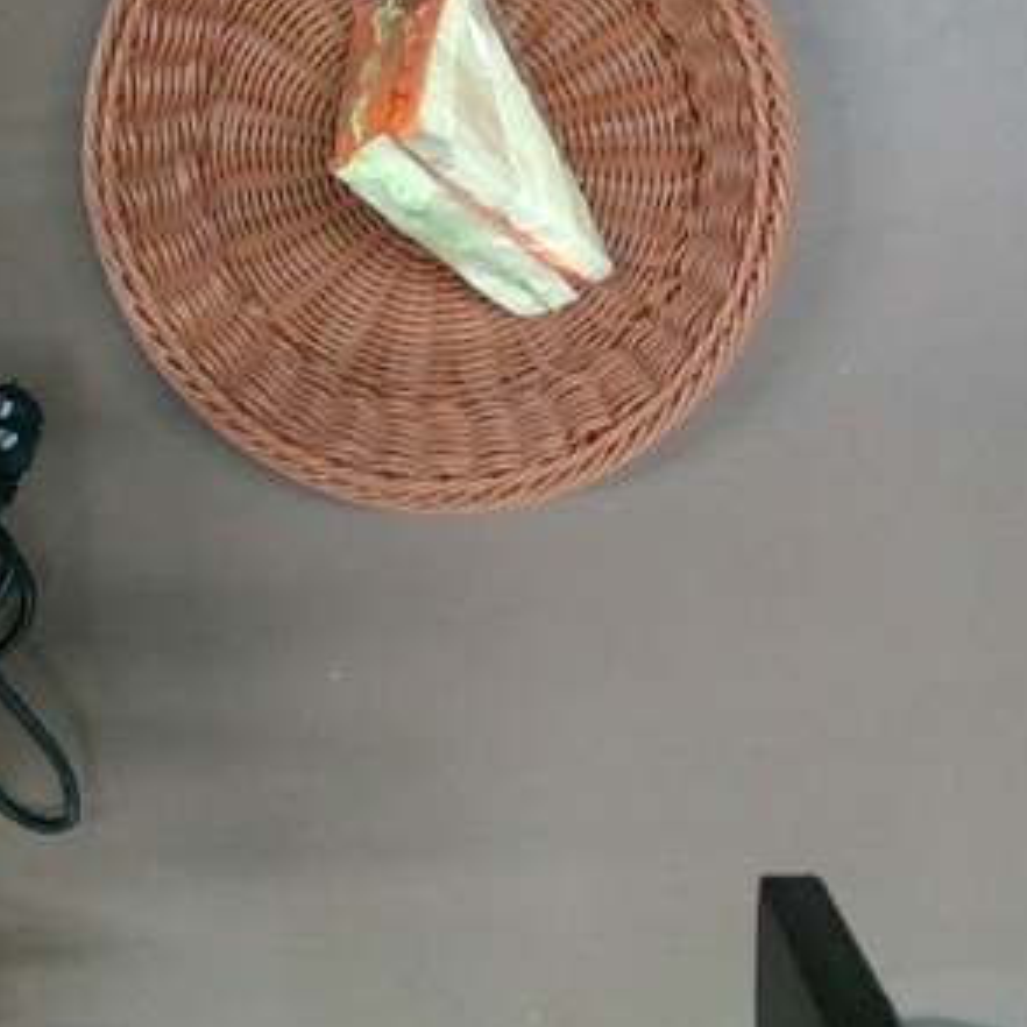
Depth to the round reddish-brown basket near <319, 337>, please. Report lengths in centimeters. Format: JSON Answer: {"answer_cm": 60.8}
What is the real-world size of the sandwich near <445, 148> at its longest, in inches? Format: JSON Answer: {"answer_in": 5.6}
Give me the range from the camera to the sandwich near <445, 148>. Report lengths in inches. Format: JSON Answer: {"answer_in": 18.8}
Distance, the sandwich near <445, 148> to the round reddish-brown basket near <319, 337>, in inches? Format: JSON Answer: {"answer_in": 6.3}
